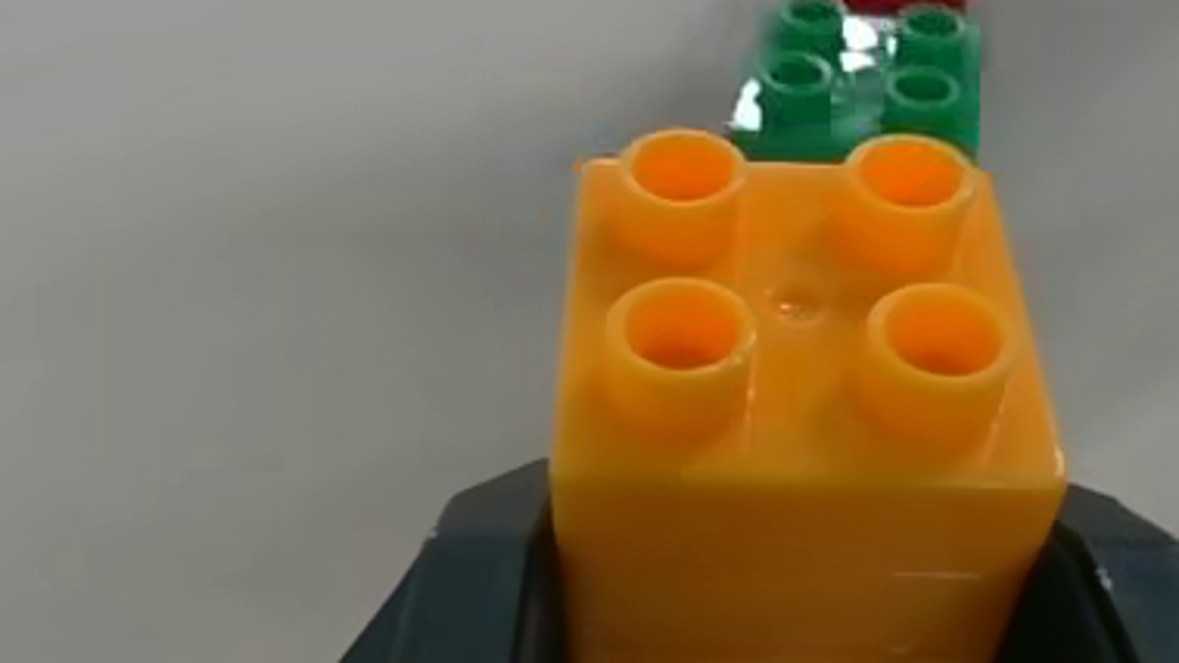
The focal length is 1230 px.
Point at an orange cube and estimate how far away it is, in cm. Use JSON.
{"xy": [810, 474], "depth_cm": 7.5}
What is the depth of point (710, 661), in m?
0.09
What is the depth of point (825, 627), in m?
0.08
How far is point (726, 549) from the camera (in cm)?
7.9
